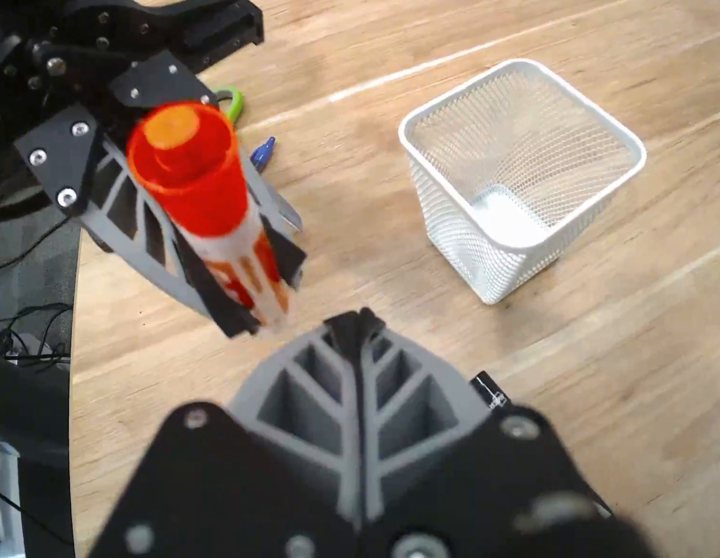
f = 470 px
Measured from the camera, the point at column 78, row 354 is 32.1 cm away.
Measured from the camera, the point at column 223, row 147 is 7.4 cm away.
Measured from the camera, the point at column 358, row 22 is 44.5 cm away.
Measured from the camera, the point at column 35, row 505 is 68.6 cm away.
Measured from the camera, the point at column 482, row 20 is 42.3 cm away.
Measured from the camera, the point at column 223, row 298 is 13.4 cm away.
